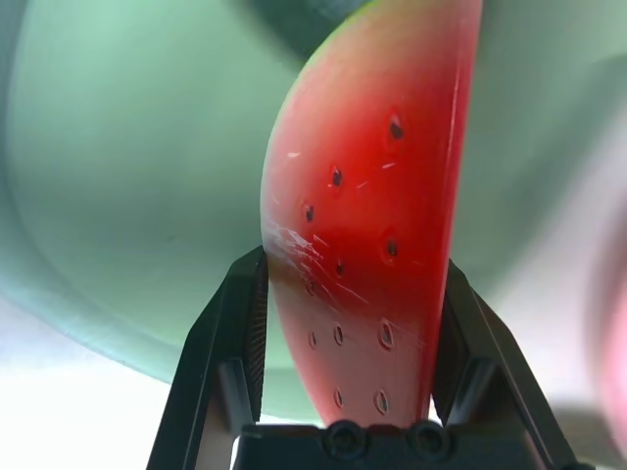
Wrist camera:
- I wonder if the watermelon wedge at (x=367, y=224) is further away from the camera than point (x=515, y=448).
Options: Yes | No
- Yes
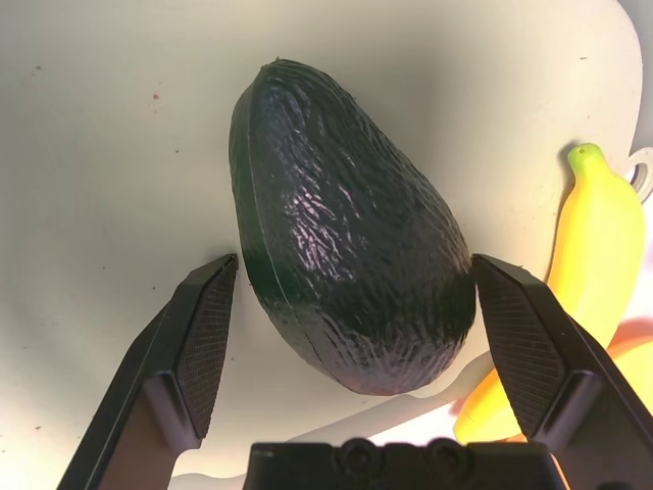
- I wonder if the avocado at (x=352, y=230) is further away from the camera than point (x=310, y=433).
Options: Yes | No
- No
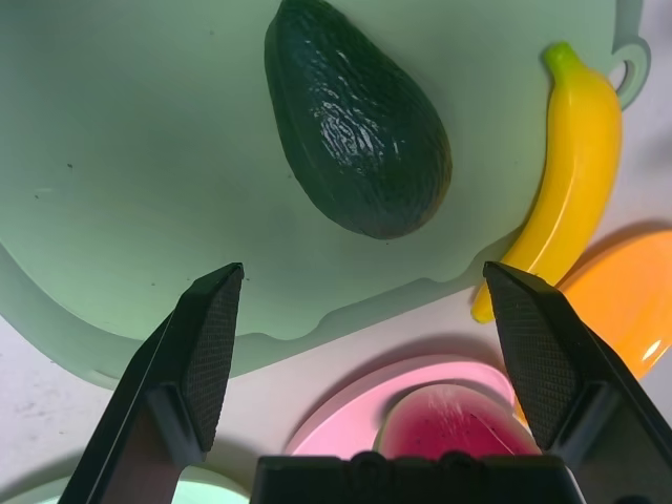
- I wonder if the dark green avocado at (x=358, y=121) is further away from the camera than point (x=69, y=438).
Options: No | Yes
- No
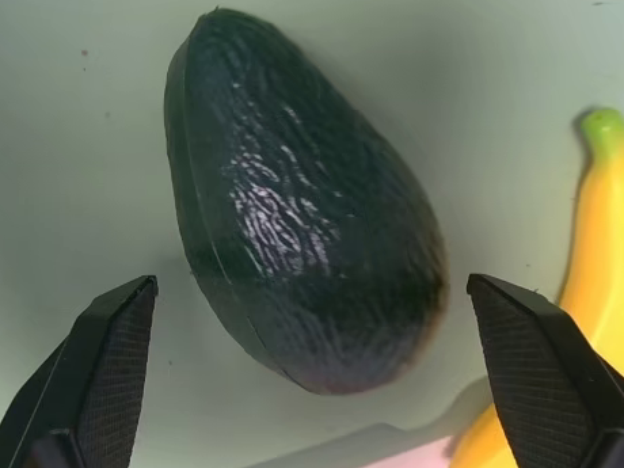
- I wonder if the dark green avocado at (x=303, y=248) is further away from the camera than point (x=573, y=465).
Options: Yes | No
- Yes
